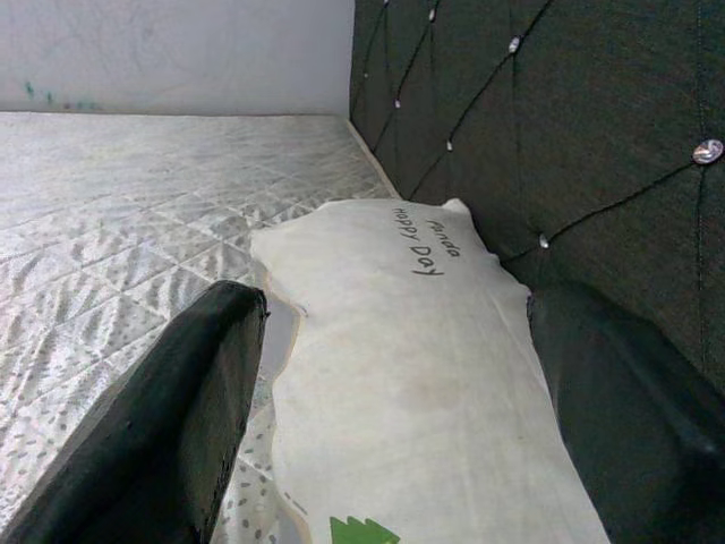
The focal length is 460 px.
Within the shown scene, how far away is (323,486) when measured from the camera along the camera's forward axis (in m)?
0.33

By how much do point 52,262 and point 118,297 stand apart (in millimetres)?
143

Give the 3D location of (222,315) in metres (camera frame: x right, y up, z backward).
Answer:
(-0.025, -0.008, -0.081)

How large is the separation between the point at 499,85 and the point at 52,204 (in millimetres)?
779

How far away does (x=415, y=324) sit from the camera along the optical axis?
0.41m

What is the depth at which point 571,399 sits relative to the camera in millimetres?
88

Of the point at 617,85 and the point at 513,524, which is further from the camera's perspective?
the point at 617,85

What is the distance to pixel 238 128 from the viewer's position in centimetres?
120.0

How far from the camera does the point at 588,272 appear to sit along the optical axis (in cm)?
45.6

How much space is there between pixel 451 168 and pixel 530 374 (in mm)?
431

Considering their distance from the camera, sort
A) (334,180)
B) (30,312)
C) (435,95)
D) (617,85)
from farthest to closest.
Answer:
(334,180) > (435,95) > (30,312) > (617,85)

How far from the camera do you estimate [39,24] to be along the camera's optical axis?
3.610 ft

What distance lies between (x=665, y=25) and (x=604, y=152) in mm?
105

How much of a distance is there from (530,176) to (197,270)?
0.49 meters

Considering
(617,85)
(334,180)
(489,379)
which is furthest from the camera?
(334,180)

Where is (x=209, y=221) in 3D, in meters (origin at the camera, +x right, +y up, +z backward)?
(-0.278, 0.082, -0.827)

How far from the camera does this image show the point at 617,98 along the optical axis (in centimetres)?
41.0

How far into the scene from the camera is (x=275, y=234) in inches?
24.45

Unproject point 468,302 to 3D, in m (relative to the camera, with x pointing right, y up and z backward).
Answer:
(0.098, -0.033, -0.433)

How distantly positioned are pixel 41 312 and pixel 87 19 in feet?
2.83

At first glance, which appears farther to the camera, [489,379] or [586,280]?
[586,280]

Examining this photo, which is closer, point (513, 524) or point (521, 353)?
point (513, 524)

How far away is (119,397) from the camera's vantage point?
0.06 meters
